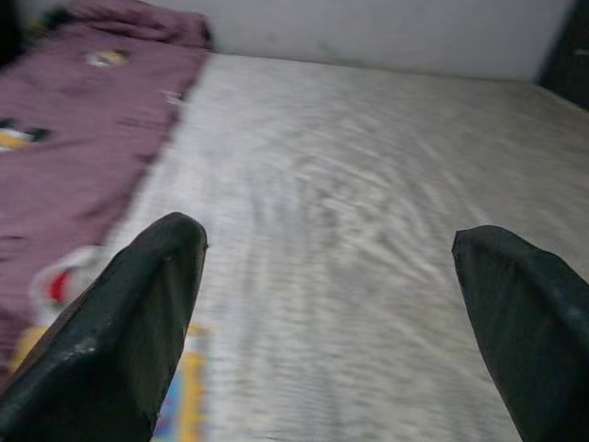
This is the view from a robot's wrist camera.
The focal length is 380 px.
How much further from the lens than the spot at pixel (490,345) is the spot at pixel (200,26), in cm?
Roughly 108.3 cm.

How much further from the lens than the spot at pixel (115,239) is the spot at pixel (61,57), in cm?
Roughly 46.4 cm.

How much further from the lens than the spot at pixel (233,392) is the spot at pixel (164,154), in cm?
Roughly 34.4 cm.

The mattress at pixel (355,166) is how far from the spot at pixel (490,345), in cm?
Roughly 69.8 cm.

